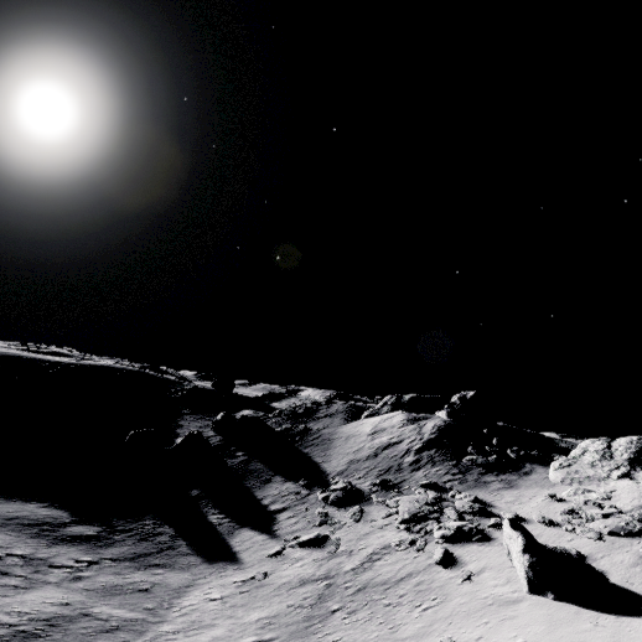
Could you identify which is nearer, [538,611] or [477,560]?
[538,611]

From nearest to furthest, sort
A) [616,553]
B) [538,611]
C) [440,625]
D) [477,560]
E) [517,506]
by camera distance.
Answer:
[538,611] < [440,625] < [616,553] < [477,560] < [517,506]

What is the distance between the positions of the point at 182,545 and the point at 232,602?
6.52 m

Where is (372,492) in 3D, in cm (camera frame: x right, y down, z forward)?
(385, 1237, 2875)

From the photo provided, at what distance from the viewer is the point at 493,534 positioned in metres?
20.4

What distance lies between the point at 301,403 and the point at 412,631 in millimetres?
36747

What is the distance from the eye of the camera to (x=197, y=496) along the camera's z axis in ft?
103

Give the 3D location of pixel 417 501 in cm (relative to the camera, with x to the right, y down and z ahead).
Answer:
(621, 1150, 2526)

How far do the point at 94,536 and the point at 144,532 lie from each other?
8.60 ft

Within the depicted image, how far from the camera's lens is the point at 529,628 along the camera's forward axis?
1354 cm

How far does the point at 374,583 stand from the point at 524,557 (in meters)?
7.14

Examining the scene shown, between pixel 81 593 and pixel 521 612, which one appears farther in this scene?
pixel 81 593

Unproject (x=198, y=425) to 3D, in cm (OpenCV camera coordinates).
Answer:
(-1310, 1176, 4564)

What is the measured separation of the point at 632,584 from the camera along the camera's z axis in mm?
14149

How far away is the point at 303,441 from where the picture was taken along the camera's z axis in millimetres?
39585

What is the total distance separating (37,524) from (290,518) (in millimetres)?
14835

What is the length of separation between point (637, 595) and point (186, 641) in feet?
55.2

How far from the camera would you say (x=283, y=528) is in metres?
26.1

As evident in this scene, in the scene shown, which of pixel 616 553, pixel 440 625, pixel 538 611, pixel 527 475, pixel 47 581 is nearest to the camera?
pixel 538 611

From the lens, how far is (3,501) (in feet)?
91.0

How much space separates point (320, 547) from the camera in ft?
76.1

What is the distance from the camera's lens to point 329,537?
24024mm

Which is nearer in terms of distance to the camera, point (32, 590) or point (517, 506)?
point (32, 590)
